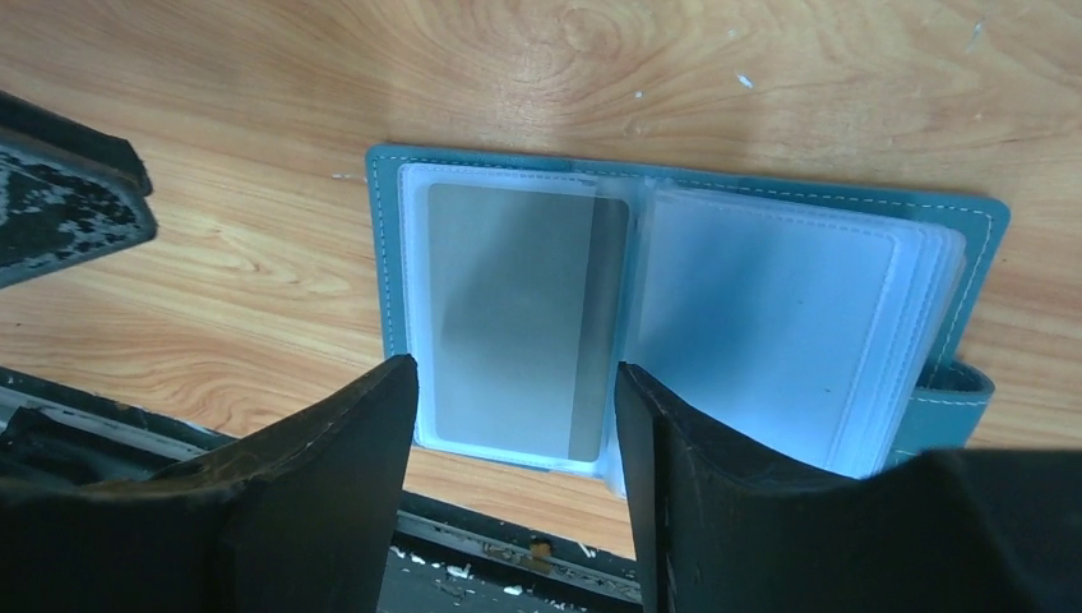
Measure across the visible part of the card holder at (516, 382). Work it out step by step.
Physical size ~ 15.7 cm
Opposite edges: (381, 305), (952, 356)
Size in pixels = sqrt((952 - 381)**2 + (356 - 305)**2) = 573 px
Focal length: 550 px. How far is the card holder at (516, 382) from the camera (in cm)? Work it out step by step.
Depth = focal length * physical size / size in pixels = 550 * 15.7 / 573 = 15.1 cm
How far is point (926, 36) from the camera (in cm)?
11.7
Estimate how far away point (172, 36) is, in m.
0.160
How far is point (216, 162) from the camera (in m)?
0.174
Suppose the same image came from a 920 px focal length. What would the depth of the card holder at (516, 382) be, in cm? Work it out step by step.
Depth = focal length * physical size / size in pixels = 920 * 15.7 / 573 = 25.2 cm
